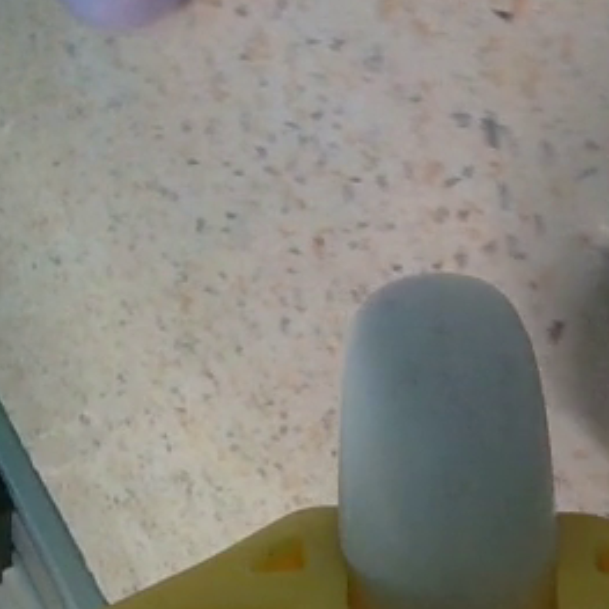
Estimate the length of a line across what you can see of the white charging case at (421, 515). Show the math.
Real size ≈ 1.9 cm
Edges: (339, 515), (556, 515)
Size in pixels = 556 - 339 = 217 px
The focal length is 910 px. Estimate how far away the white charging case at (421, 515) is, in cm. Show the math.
Distance from the camera = focal length · real size / size in pixels = 910 · 1.9 / 217 = 8.0 cm
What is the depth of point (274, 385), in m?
0.192
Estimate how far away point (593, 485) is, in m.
0.127
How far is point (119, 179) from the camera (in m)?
0.231
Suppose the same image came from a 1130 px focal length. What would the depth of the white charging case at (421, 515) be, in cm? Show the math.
Distance from the camera = focal length · real size / size in pixels = 1130 · 1.9 / 217 = 9.9 cm
